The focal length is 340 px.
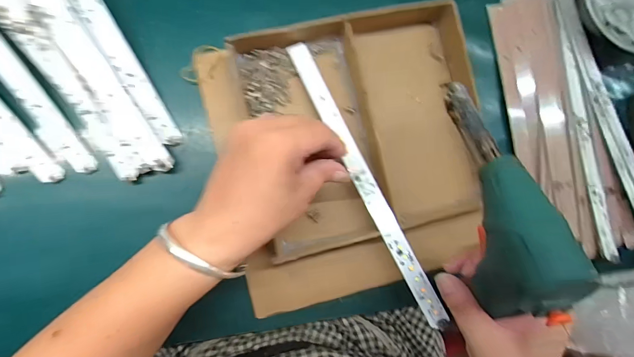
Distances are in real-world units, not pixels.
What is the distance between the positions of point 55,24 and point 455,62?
1.169 feet

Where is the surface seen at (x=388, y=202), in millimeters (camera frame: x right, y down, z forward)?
(65, 22, 314)

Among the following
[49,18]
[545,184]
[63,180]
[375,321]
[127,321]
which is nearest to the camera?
[127,321]

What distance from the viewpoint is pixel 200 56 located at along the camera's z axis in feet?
1.059

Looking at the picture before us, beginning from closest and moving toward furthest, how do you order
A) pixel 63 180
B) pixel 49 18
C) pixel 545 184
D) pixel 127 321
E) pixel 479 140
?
pixel 127 321, pixel 479 140, pixel 49 18, pixel 63 180, pixel 545 184

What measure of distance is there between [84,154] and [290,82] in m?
0.200

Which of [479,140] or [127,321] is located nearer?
[127,321]

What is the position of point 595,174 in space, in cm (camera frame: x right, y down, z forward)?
(29.5, -0.4, 36.2)

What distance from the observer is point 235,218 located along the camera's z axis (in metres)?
0.218

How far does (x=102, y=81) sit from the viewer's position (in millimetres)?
292

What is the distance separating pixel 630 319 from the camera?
539 mm

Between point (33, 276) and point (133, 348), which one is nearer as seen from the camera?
point (133, 348)

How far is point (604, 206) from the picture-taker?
36.4 centimetres

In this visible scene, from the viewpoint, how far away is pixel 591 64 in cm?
36.0

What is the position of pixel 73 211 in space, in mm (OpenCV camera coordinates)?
(-219, 30, 308)

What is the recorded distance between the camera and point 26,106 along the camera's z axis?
0.971 ft

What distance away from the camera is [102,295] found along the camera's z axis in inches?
9.02

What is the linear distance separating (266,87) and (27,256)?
25.9 centimetres

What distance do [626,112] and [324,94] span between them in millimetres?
327

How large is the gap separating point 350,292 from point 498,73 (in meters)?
0.280

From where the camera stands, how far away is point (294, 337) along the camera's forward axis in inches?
15.35

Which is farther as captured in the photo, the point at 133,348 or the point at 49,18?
the point at 49,18

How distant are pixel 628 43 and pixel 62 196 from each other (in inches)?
22.79
